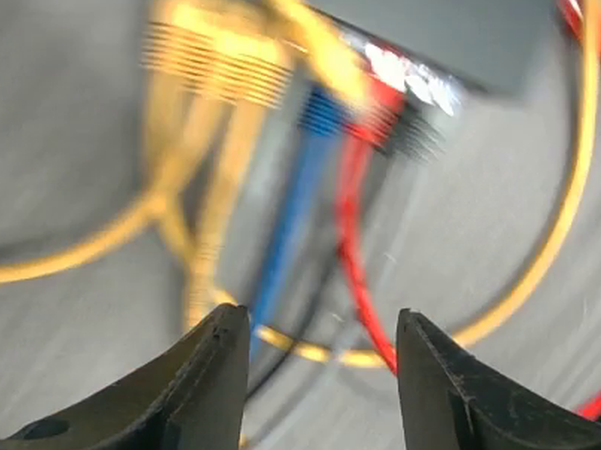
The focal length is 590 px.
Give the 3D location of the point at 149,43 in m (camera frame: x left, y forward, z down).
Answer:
(0.051, 0.203, -0.061)

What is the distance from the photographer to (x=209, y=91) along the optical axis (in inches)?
7.74

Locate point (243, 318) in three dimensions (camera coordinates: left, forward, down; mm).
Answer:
(14, 141, 23)

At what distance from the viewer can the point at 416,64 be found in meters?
0.214

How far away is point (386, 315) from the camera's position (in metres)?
0.261

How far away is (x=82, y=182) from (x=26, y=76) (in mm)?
38

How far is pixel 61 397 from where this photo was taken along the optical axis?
0.732 ft

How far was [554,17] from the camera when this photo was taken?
221 mm

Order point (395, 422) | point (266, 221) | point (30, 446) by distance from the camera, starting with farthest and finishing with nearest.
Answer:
point (395, 422) > point (266, 221) > point (30, 446)

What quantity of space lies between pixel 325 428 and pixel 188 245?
0.111 m

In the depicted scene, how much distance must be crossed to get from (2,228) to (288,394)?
0.131 metres

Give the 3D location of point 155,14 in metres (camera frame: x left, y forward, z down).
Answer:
(0.048, 0.201, -0.071)

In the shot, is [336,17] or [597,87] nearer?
[336,17]

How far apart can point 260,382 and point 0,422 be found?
98mm

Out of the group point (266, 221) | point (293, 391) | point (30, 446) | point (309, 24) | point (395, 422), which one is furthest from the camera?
point (395, 422)

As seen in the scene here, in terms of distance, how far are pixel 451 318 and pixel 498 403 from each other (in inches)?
7.73

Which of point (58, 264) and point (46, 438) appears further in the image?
point (58, 264)

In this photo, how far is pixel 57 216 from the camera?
0.680ft

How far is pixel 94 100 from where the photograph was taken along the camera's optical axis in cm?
20.2

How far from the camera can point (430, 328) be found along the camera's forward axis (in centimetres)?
12.4

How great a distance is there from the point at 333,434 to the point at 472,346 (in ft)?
0.262

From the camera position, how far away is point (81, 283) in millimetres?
215

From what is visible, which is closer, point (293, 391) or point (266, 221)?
point (266, 221)
